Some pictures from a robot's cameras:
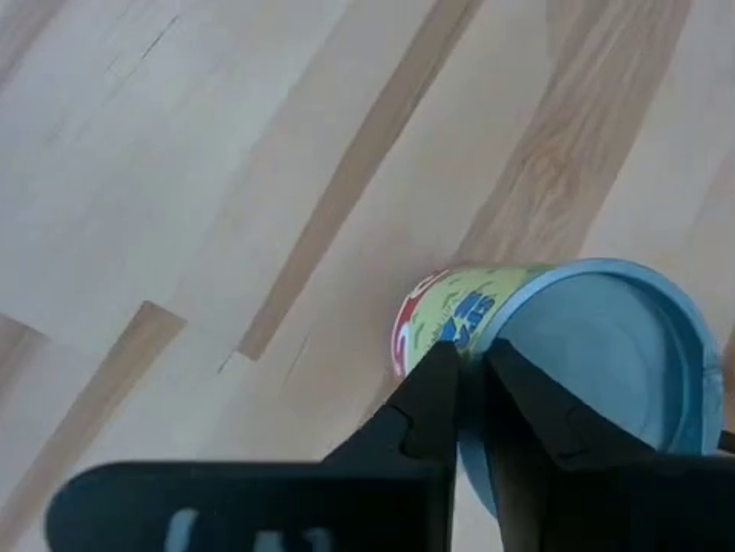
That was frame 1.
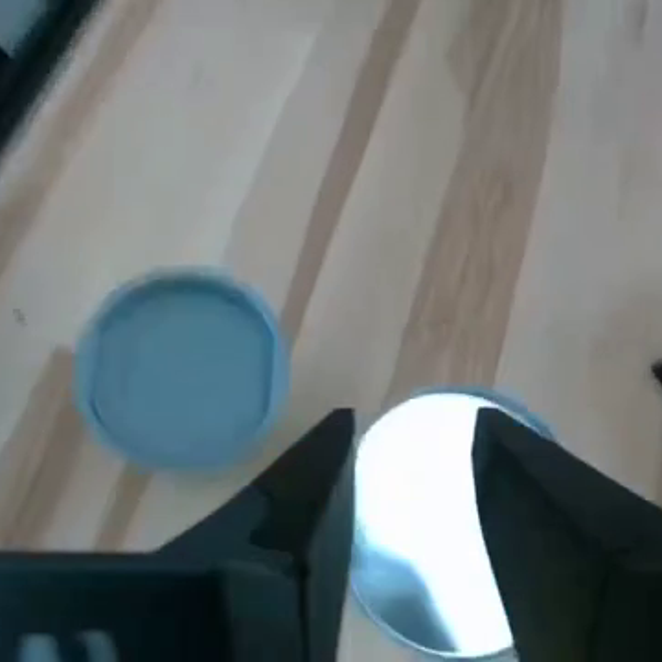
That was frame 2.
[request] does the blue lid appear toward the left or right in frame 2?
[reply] left
